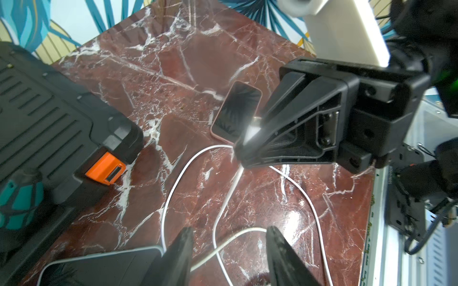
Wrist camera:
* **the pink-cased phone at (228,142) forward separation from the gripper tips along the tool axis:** 22.4 cm
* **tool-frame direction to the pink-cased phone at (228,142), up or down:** down
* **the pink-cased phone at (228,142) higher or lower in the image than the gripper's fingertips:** higher
